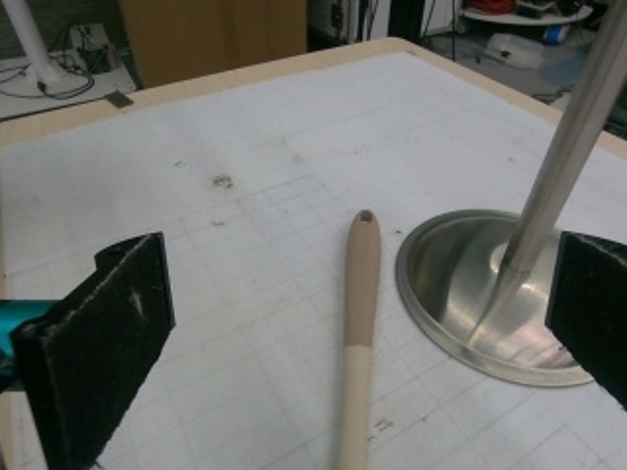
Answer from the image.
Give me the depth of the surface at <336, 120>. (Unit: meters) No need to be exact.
About 0.45 m.

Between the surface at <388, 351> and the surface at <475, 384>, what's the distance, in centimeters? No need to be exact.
About 5 cm.

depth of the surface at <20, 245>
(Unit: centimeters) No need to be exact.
About 32 cm.

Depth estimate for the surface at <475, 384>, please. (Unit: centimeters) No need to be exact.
About 23 cm.

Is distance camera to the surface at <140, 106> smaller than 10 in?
No.

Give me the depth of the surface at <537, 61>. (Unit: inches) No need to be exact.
About 91 in.

